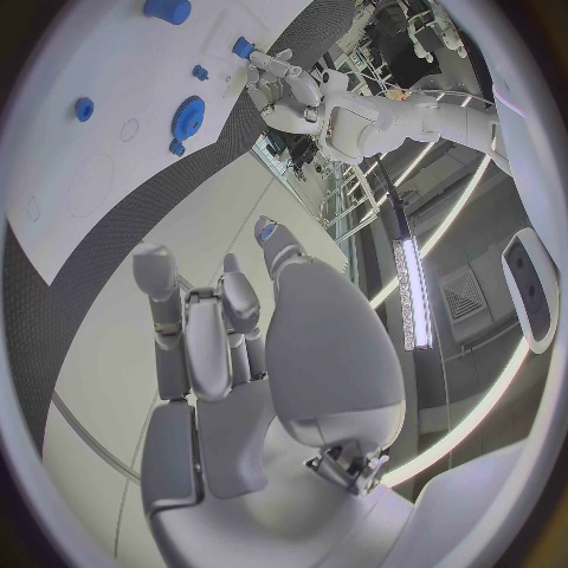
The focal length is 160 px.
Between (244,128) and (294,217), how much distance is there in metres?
0.95

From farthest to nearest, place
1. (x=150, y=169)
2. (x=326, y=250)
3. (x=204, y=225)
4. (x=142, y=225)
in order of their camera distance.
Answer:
(x=326, y=250), (x=204, y=225), (x=142, y=225), (x=150, y=169)

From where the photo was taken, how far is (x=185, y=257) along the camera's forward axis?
98.6 centimetres

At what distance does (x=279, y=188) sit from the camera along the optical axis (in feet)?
4.09

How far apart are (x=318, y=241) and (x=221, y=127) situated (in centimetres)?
119.7

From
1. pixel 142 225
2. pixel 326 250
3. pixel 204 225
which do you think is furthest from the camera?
pixel 326 250

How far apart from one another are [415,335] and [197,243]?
4.167 ft

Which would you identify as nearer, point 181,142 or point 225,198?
point 181,142

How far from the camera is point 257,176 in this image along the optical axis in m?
1.18

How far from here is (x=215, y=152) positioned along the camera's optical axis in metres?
0.35

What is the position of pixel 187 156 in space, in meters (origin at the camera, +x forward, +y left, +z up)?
(0.247, 0.179, 0.200)

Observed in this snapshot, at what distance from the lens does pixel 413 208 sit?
2494 millimetres

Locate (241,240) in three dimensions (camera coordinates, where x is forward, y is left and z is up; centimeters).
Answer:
(123.2, 29.2, 27.4)

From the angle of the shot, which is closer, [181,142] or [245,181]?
[181,142]

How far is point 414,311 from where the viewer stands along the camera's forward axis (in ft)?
1.50

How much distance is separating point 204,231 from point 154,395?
3.275 ft

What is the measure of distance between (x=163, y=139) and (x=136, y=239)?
183 millimetres

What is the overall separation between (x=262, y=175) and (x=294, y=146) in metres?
0.74

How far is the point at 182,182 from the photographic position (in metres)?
0.30

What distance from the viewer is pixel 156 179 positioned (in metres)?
0.20

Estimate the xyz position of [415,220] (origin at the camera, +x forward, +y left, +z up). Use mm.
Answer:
(2359, -2674, 990)

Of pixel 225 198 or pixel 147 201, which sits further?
pixel 225 198

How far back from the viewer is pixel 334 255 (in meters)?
1.42
